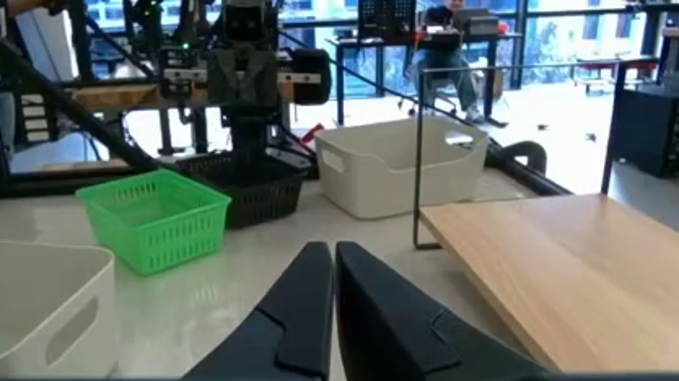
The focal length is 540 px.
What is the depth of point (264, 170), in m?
0.717
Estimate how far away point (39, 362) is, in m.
0.295
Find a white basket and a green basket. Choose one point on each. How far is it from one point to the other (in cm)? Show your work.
White basket: pixel (451, 166), depth ≈ 63.8 cm
Green basket: pixel (166, 240), depth ≈ 51.9 cm
Offset across the image ≈ 32.1 cm
Depth offset = 63.8 - 51.9 = 11.9 cm
Straight-line distance = √(offset across the image² + depth offset²) = √(32.1² + 11.9²) = 34.2 cm
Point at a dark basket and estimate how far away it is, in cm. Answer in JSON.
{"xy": [274, 191], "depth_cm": 62.2}
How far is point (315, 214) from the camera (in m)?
0.643
